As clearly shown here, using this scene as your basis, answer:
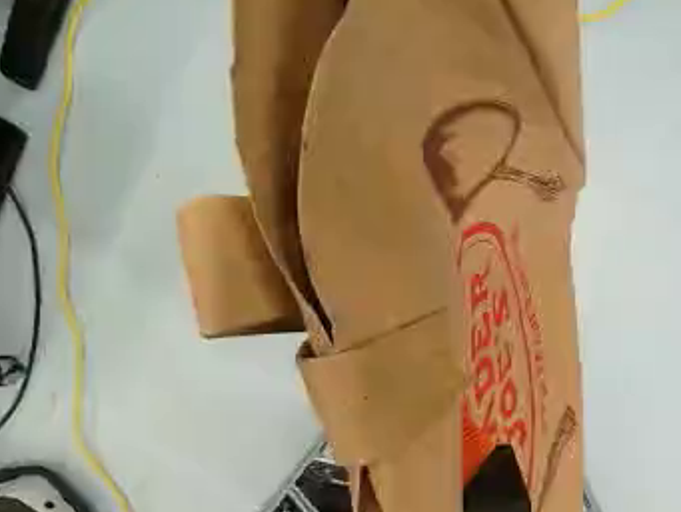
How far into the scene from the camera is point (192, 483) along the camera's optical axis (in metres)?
1.212

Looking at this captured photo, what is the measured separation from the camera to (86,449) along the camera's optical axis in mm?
1283

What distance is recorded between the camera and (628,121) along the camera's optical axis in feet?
3.058

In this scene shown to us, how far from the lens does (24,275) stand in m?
1.300

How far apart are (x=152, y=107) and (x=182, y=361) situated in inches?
21.85

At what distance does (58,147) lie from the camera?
126.0cm

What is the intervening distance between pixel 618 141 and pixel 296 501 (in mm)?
902

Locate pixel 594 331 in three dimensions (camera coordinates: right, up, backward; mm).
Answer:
(553, -157, -957)

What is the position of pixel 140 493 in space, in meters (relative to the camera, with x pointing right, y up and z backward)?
(-0.503, -0.602, -1.251)

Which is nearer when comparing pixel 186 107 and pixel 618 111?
pixel 618 111

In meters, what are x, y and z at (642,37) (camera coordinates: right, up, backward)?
(0.588, 0.432, -0.922)

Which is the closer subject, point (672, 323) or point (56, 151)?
point (672, 323)

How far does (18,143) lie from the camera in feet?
4.172

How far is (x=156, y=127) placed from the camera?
1198 millimetres

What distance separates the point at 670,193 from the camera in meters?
0.909

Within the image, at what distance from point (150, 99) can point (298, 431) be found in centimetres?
78.9

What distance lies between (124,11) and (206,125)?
27.4 cm

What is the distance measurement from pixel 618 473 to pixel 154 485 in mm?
1145

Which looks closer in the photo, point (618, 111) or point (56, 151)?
point (618, 111)

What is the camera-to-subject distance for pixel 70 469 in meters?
1.296

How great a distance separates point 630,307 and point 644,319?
0.042 m
